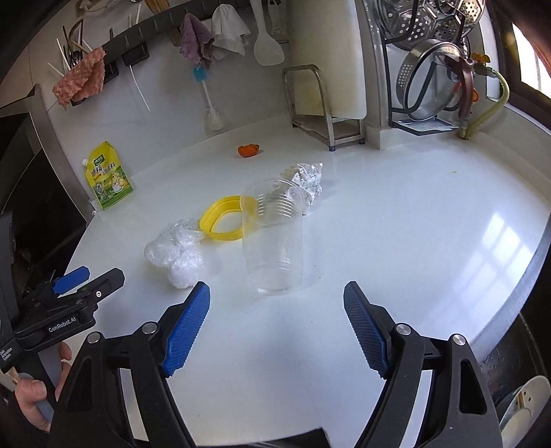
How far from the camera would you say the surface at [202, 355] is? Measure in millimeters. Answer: The camera is 157 millimeters from the surface at [202, 355].
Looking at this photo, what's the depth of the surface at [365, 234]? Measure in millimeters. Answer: The surface at [365, 234] sits about 215 millimeters away.
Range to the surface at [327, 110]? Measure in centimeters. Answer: Estimated at 31.4 centimeters.
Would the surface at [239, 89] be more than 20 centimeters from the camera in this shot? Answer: Yes.
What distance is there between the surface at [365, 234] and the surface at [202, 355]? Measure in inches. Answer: approx 7.9 inches
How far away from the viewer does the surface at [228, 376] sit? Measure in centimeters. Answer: I'd estimate 14.0 centimeters.
